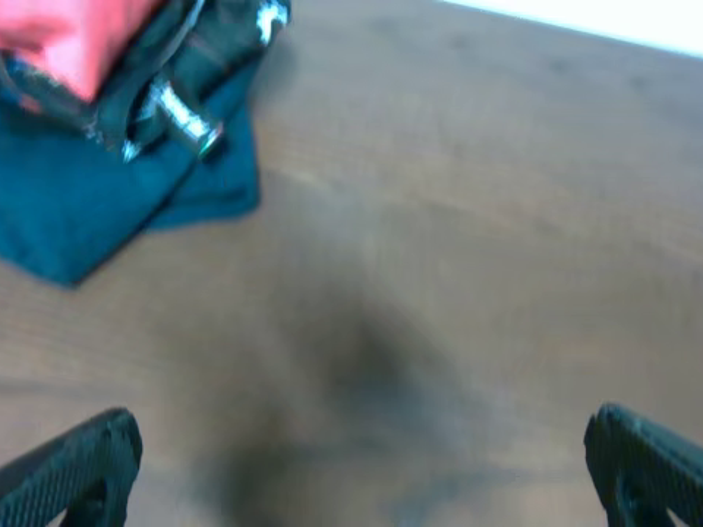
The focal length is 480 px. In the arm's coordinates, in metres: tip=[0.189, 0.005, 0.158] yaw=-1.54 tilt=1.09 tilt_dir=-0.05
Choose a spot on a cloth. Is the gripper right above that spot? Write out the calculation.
Cloth: pixel (12, 191)
Spot straight below the gripper: below the picture
Gap right in the picture ≈ -0.173 m
Gap up in the picture ≈ 0.147 m
Picture right, in the arm's axes = (cos(yaw), sin(yaw)) = (cos(-1.54), sin(-1.54)) = (0.031, -1.000)
Picture up, in the arm's axes = (-sin(yaw), cos(yaw)) = (1.000, 0.031)
Move = gap right · picture right + gap up · picture up = -0.173 · (0.031, -1.000) + 0.147 · (1.000, 0.031) = (0.142, 0.178) m
New position = tip + move = (0.189, 0.005) + (0.142, 0.178) = (0.331, 0.183) m
Distance to move = √(0.142² + 0.178²) = 0.228 m
Lined up (within 0.02 m)? 0.228 ≥ 0.02, so no
